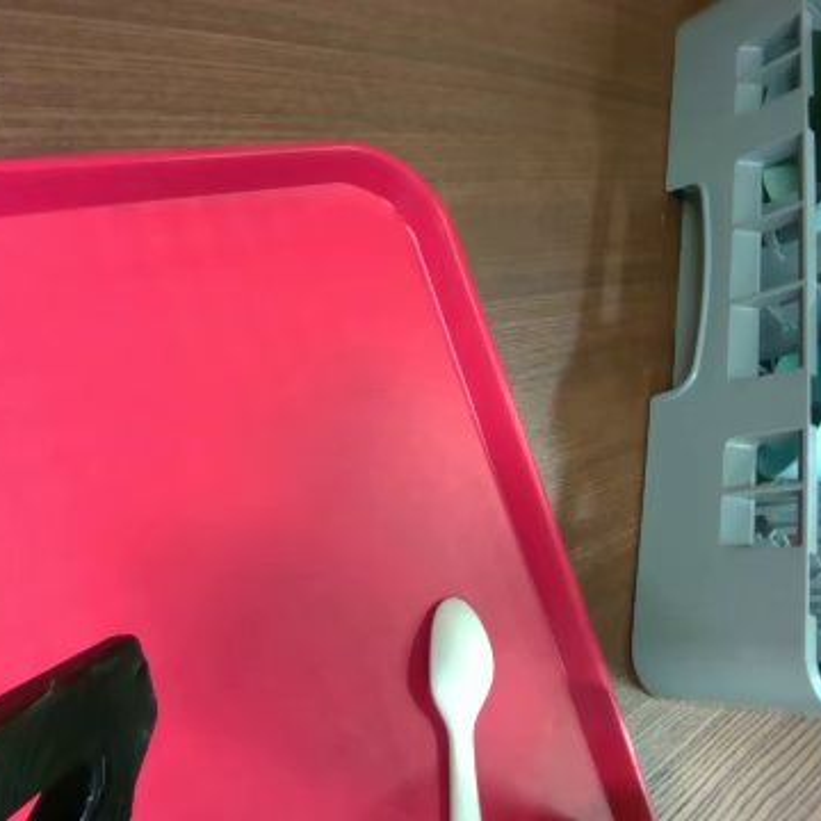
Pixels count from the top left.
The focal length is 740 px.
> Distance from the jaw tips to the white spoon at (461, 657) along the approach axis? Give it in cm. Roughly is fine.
17 cm or so.
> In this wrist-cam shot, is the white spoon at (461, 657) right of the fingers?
No.
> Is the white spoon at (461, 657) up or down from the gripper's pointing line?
You'd move down.
